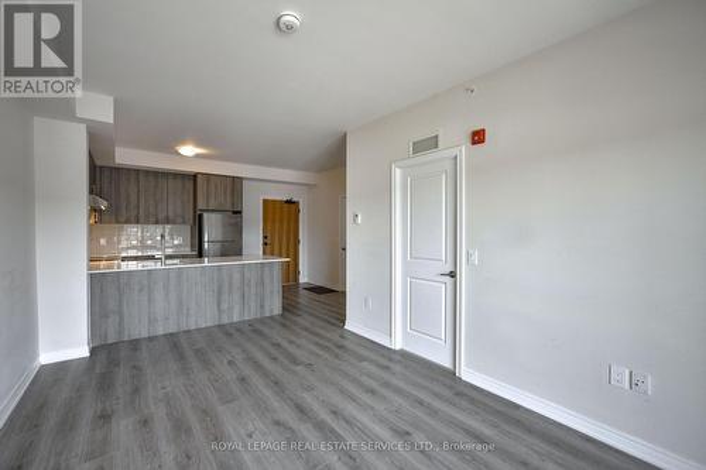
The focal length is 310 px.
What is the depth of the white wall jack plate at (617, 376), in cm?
190.7
